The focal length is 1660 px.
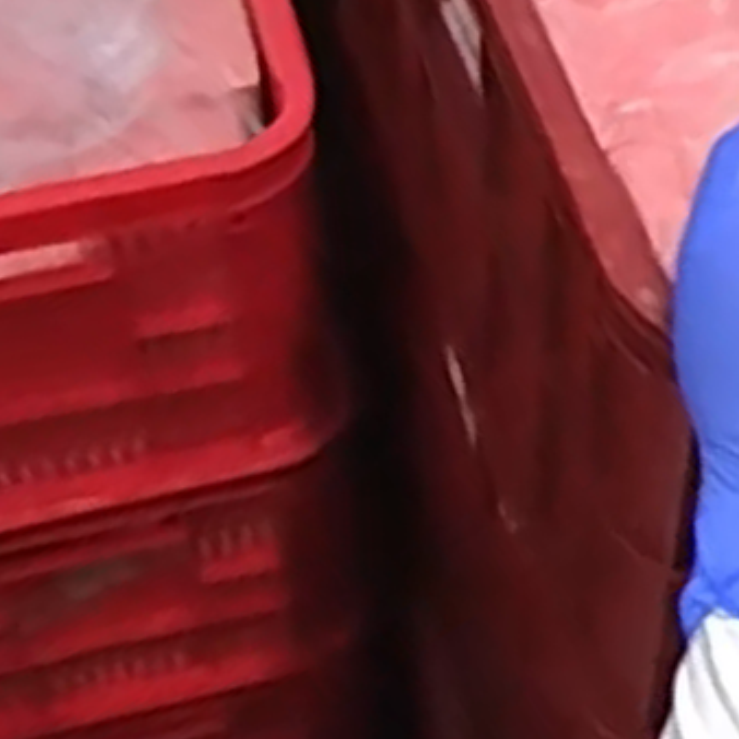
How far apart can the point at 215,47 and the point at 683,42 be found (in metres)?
0.421

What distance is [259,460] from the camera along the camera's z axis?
1.044 metres

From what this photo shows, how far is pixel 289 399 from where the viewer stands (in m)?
1.011

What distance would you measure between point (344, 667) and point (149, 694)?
0.489 feet

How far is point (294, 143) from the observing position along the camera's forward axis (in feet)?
2.808

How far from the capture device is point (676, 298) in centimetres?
45.6

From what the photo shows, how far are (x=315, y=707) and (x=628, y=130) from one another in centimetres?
82.3

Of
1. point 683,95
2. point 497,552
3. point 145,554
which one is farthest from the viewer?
point 145,554

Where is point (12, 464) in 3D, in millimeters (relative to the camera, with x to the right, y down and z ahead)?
(-217, 57, 1007)

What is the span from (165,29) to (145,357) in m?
0.197

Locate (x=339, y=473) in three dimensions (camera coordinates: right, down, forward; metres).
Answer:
(-0.019, 0.066, 1.075)

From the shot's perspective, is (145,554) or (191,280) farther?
(145,554)

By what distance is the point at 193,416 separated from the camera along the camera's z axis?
1007 millimetres

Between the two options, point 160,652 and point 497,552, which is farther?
point 160,652

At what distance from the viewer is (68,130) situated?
0.940 m

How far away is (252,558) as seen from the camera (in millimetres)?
1127

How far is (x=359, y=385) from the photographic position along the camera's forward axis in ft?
3.336

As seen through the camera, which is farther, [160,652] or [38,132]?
[160,652]

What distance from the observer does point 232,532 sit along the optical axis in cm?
109.9

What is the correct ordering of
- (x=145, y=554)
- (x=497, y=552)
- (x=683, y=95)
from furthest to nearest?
(x=145, y=554) > (x=497, y=552) > (x=683, y=95)

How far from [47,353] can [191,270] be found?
3.98 inches

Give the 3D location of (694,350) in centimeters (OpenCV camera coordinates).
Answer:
(8.7, -0.5, 45.1)

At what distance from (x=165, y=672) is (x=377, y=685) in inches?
7.71
